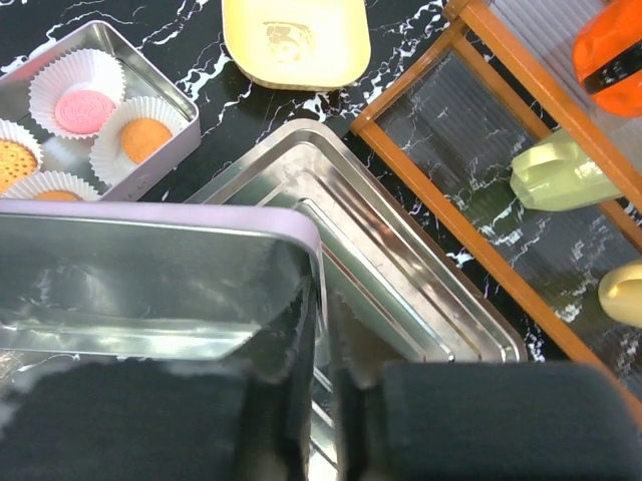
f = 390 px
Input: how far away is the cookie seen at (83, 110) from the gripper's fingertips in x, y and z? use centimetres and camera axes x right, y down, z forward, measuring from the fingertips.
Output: (-20.2, -13.3, 17.9)
